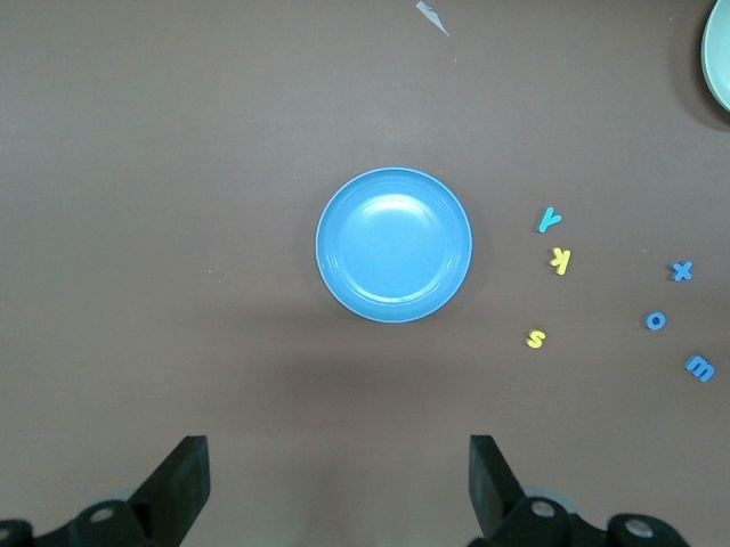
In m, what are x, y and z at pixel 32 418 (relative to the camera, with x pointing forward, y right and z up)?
(0.618, -0.474, -0.198)

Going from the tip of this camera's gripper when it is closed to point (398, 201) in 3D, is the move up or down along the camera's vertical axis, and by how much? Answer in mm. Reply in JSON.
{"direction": "up", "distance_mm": 161}

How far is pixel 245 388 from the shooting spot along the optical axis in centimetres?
61.3

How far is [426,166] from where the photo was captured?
570 mm

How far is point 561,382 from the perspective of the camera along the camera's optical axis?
61.5 cm

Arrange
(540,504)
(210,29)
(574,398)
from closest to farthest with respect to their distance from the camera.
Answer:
(540,504) → (210,29) → (574,398)

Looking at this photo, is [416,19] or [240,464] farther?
[240,464]

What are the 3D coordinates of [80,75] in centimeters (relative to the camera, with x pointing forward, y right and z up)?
(55.0, -36.2, 25.5)

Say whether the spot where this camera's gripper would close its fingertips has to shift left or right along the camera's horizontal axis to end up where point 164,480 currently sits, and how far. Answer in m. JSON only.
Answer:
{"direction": "left", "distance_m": 0.045}

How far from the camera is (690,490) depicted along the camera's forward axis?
64.1cm

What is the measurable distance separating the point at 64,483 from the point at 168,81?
0.58 metres

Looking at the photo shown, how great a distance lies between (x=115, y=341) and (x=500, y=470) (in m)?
0.61

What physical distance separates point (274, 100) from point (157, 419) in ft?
1.52

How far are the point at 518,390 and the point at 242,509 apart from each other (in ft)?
1.43

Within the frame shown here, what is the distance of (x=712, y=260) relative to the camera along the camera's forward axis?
1.936 feet

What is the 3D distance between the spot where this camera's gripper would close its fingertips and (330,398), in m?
0.47

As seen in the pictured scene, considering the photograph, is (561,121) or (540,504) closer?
(540,504)

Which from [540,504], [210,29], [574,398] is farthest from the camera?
[574,398]

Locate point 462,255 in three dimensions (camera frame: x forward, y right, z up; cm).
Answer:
(56.7, 12.0, 2.9)

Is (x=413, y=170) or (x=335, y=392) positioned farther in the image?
(x=335, y=392)

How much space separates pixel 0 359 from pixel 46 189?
247mm

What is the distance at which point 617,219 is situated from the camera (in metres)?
0.58

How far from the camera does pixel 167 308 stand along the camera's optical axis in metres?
0.60

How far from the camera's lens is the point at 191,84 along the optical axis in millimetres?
553

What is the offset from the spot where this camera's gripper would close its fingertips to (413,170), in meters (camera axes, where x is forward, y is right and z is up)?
(0.379, 0.066, 0.195)

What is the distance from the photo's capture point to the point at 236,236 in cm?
58.2
